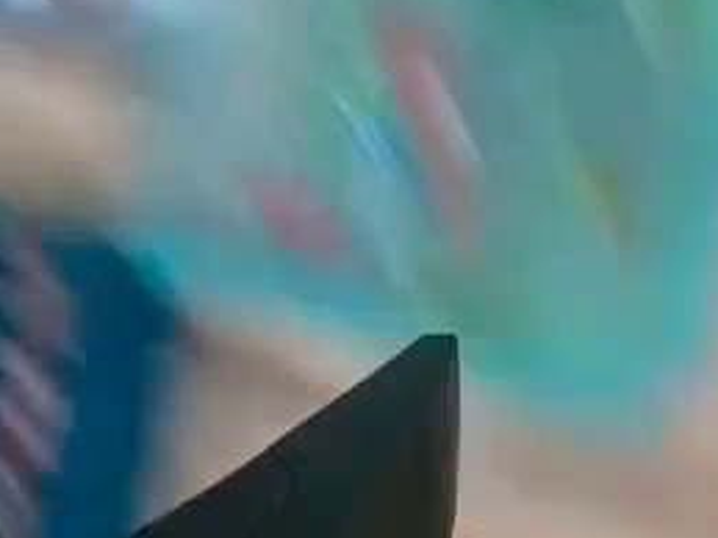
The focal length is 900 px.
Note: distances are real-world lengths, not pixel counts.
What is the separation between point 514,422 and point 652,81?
14.0cm

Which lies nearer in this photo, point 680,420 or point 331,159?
point 680,420

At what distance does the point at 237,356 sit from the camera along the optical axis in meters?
0.457

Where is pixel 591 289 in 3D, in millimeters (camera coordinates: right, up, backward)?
(85, -8, -322)

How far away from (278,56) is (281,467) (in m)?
0.376

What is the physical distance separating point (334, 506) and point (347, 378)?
34.1 cm

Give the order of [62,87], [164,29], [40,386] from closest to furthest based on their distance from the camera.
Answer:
[164,29] → [40,386] → [62,87]

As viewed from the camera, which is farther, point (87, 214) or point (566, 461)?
point (87, 214)

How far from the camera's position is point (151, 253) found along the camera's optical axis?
464mm

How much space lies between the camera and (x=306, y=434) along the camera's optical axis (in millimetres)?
81

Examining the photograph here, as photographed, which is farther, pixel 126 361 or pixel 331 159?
pixel 126 361

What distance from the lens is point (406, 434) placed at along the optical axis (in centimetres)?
8.0

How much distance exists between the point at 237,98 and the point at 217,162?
0.033m

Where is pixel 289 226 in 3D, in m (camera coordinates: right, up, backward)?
(-0.029, 0.020, -0.424)

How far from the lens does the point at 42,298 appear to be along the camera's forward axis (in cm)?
51.2

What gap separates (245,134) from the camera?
445mm

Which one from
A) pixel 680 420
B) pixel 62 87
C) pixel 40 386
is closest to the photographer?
pixel 680 420

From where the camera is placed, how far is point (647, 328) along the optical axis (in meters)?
0.307

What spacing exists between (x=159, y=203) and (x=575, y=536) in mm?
275

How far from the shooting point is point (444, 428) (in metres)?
0.092

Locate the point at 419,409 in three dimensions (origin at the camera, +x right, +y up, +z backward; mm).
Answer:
(6, -13, -84)

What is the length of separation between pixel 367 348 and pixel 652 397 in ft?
0.439

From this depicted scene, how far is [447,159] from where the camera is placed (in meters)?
0.363
